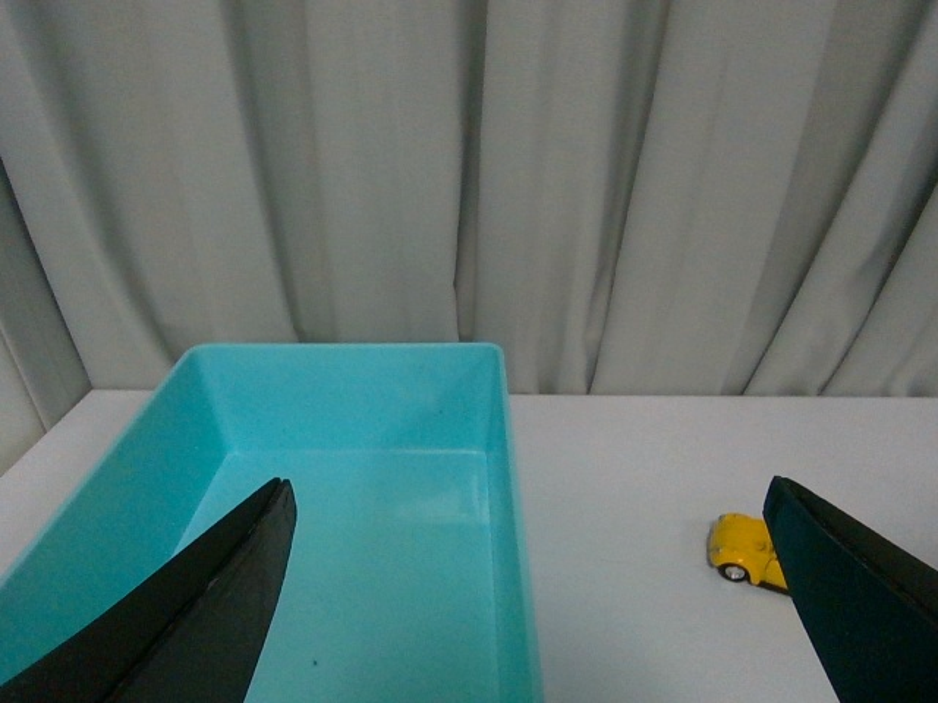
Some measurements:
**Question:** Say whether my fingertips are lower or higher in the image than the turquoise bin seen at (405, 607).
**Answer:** Higher

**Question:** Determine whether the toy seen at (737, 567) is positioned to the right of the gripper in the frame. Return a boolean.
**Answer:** True

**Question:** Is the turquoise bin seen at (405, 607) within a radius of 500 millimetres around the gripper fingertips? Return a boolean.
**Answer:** True

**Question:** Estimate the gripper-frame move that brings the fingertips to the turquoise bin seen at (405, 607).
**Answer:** Left by 0.048 metres, then down by 0.249 metres, then forward by 0.163 metres

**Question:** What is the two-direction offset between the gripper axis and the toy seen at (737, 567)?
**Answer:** Right by 0.168 metres, then down by 0.239 metres

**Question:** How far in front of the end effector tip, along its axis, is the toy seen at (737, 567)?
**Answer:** Approximately 0.184 metres

